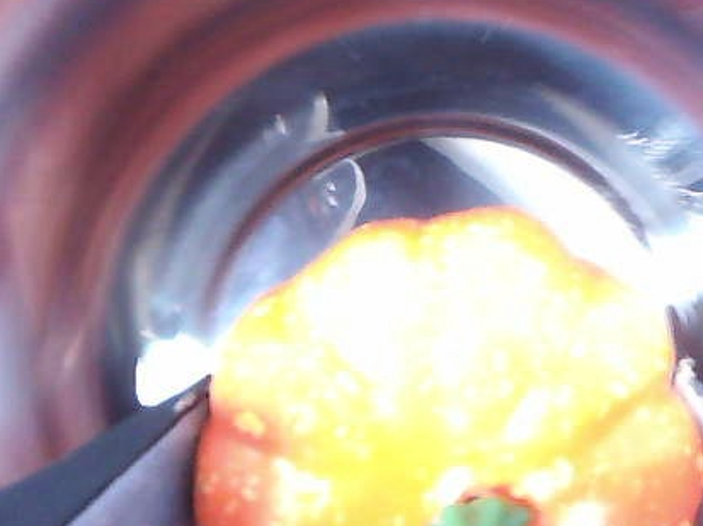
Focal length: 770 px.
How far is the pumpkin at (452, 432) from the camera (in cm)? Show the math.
Physical size: about 6.4 cm
Endpoints: (203, 432), (697, 432)
Size in pixels = 697 - 203 = 494 px
Distance from the camera = focal length * physical size / size in pixels = 770 * 6.4 / 494 = 10.0 cm
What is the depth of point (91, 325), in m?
0.159
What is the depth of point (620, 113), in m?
0.181
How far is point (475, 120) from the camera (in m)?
0.189
